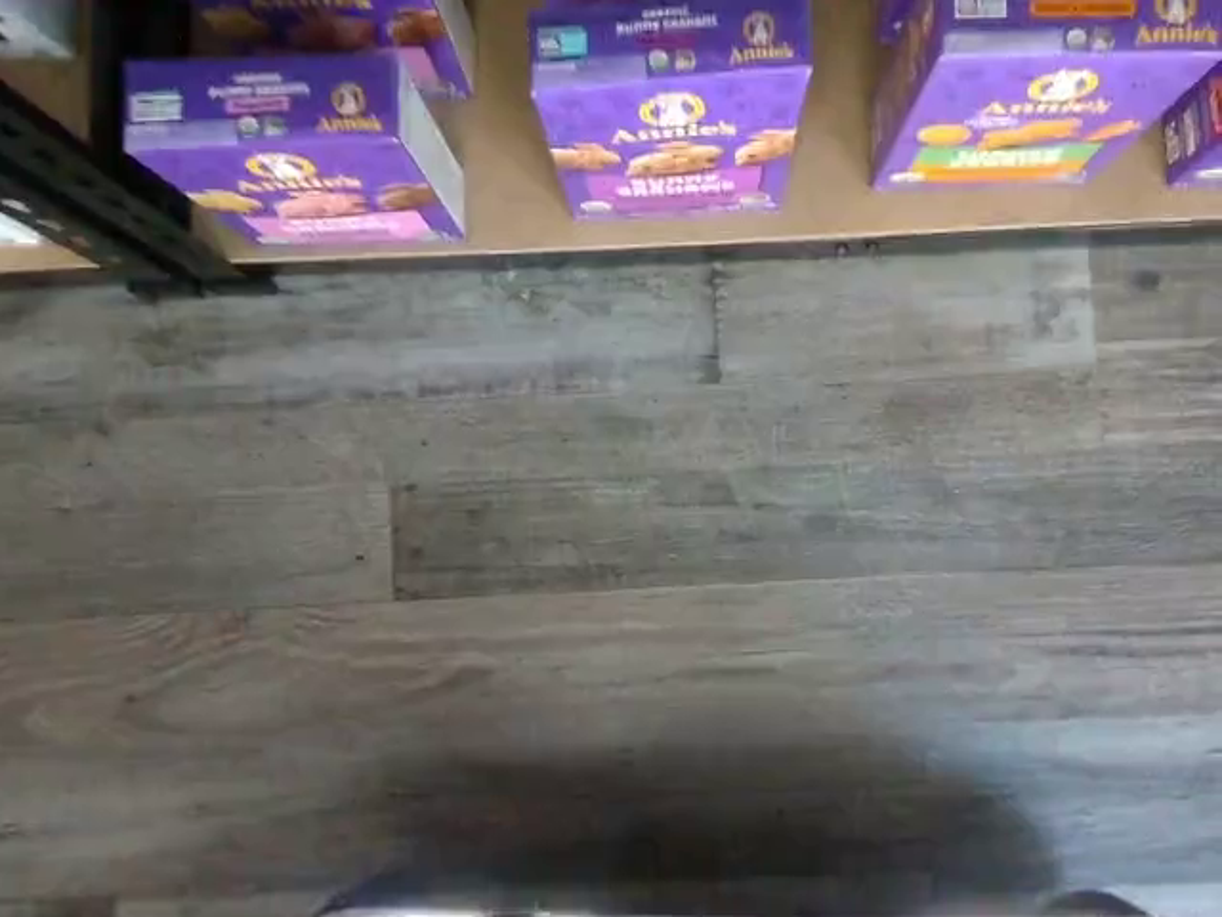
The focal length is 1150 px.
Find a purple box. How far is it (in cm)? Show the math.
Position in the image: (669, 106)
Edges: (539, 112), (800, 105)
Size in the image = sqrt((800 - 539)^2 + (112 - 105)^2) = 261 px
Actual size: about 13.6 cm
Depth = focal length * actual size / size in the image = 1150 * 13.6 / 261 = 59.9 cm
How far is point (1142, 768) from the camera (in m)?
0.779
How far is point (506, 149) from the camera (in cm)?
77.4
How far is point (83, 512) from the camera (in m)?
0.838
